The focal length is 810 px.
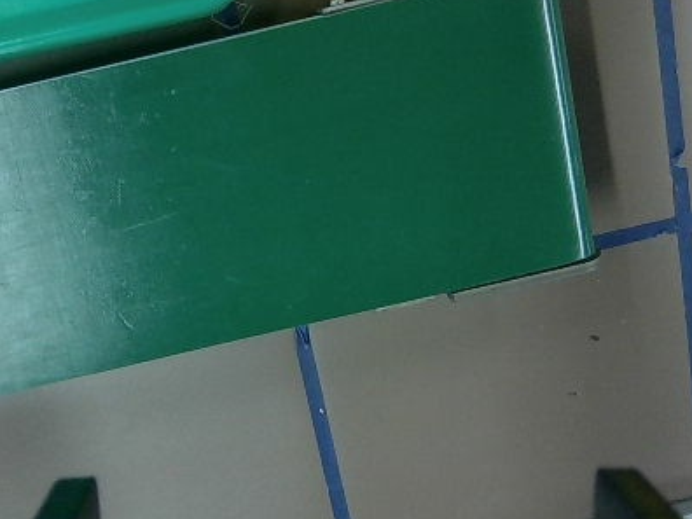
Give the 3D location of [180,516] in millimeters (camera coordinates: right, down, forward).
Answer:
(-106, 164, 525)

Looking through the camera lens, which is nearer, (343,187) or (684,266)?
(343,187)

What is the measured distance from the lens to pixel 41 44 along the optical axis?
404 millimetres

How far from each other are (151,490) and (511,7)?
1.174 ft

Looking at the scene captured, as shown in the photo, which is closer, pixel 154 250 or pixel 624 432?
pixel 154 250

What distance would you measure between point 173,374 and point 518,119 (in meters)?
0.252

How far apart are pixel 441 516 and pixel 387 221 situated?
0.236m

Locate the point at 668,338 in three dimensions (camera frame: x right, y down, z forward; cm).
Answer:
(19.9, 4.8, 52.5)

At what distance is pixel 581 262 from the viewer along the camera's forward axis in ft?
1.396

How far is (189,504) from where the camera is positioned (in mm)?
523

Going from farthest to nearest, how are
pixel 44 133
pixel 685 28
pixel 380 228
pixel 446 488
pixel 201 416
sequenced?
1. pixel 446 488
2. pixel 201 416
3. pixel 685 28
4. pixel 380 228
5. pixel 44 133

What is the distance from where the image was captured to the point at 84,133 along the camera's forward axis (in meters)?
0.376

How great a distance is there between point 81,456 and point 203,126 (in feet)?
0.796

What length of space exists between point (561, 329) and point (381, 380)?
114 millimetres

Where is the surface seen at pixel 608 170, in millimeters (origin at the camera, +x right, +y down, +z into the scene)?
(153, -53, 486)

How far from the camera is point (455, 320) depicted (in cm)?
50.5

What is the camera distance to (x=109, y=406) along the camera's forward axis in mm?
495

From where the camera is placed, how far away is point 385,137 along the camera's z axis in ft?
1.292

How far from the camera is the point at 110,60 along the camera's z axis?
42.8cm

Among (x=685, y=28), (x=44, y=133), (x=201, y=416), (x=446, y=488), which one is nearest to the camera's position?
(x=44, y=133)

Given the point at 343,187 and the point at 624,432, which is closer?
the point at 343,187

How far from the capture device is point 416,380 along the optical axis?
1.686ft

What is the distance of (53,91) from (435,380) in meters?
0.286
